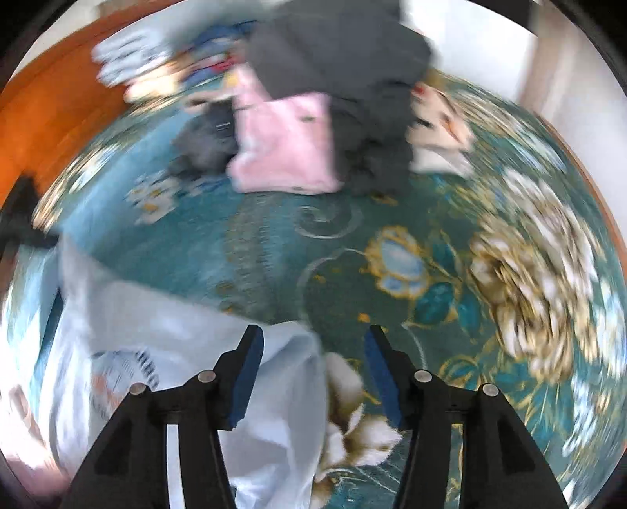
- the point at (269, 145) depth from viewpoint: 10 in
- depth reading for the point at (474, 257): 9 in
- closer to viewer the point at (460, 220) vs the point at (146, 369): the point at (146, 369)
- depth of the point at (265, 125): 10 in
